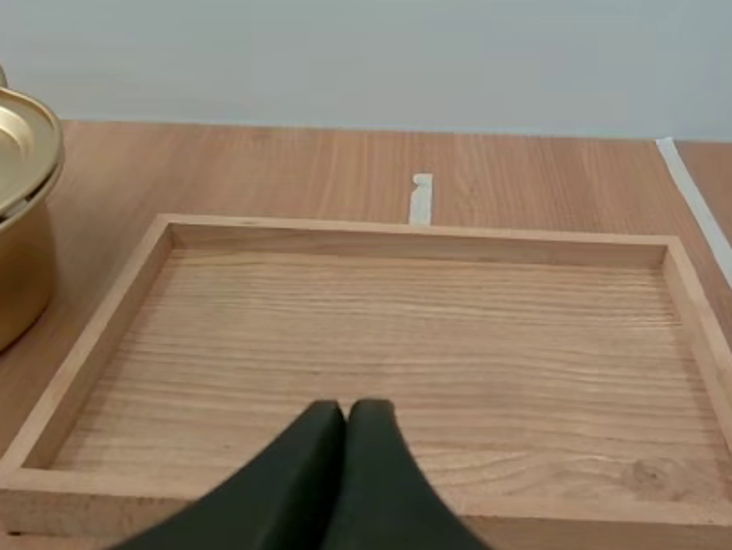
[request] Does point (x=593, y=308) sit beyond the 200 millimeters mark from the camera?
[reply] yes
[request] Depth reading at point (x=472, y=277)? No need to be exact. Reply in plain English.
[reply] The camera is 335 millimeters from point (x=472, y=277).
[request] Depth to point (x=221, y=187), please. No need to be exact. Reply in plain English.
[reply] Depth: 424 millimeters.
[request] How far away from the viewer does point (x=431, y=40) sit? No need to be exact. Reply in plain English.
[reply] I'd say 435 millimeters.
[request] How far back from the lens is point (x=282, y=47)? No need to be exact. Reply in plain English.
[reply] The camera is 449 millimeters from point (x=282, y=47).
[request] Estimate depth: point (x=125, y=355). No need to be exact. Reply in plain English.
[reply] Its depth is about 302 millimeters.
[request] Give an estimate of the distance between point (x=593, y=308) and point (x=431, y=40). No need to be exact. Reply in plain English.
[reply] It's about 213 millimeters.
